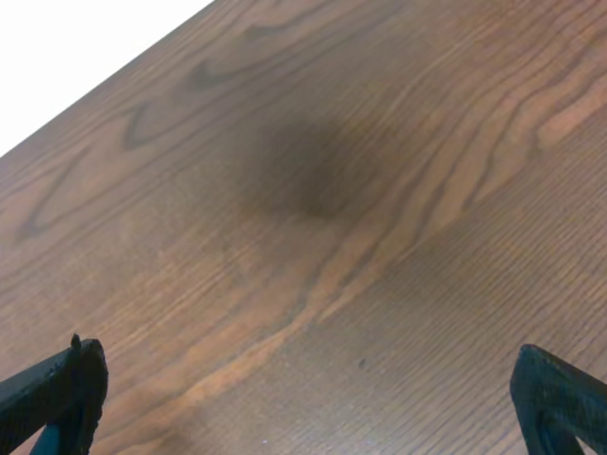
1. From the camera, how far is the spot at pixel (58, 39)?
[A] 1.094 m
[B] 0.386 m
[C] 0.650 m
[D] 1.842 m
B
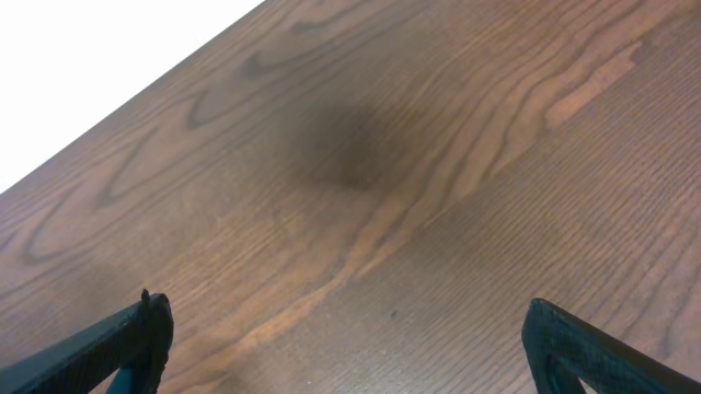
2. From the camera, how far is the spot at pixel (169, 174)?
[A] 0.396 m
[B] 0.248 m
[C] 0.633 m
A
